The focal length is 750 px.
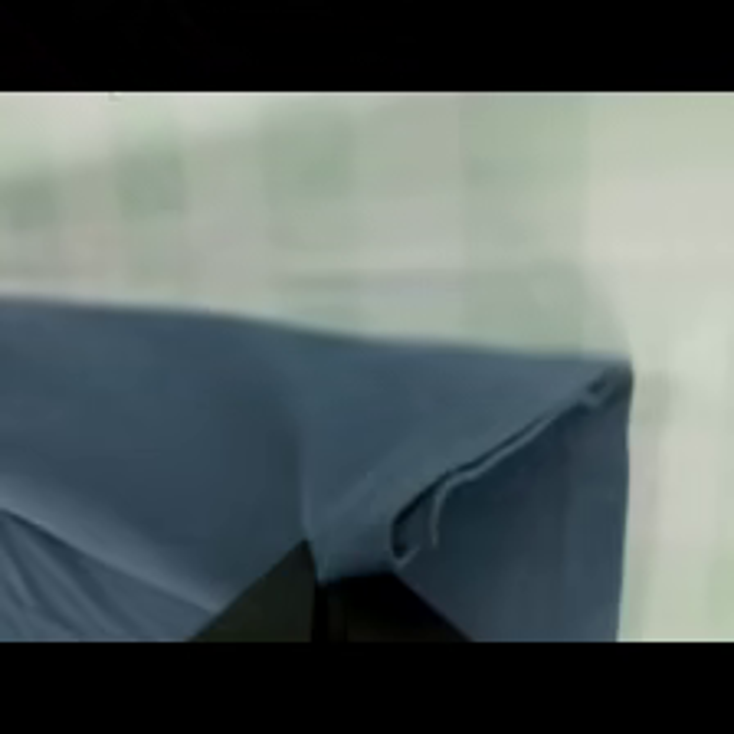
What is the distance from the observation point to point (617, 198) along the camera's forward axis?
215 millimetres

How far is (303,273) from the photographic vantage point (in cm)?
28.1

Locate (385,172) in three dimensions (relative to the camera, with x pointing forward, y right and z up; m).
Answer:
(0.251, 0.022, 0.079)

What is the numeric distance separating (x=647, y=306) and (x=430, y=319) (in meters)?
0.069

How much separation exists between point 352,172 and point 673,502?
5.90 inches

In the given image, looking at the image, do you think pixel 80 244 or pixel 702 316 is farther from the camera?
pixel 80 244

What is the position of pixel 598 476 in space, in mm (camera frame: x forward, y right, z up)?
(239, 89, -22)

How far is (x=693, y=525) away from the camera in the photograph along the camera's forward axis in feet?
0.763

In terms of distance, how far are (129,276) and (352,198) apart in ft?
0.392

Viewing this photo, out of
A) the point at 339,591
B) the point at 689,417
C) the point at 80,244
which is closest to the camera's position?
the point at 339,591

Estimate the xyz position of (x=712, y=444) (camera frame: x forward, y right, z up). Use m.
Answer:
(0.222, 0.116, -0.011)

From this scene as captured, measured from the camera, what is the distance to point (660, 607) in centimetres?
24.7

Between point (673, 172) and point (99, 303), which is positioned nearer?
point (673, 172)

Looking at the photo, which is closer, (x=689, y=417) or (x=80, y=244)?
(x=689, y=417)

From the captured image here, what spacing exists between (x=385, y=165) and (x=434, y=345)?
0.206 feet

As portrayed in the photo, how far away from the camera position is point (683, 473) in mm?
229

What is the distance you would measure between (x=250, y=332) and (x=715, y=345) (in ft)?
0.547

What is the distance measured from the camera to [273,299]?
29.3 centimetres

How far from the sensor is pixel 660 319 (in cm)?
21.8

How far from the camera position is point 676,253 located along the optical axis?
8.30 inches

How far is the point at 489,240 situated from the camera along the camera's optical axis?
0.784ft

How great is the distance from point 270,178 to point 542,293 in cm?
10.9

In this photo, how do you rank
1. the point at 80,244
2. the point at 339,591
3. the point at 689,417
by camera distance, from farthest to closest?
the point at 80,244 → the point at 689,417 → the point at 339,591
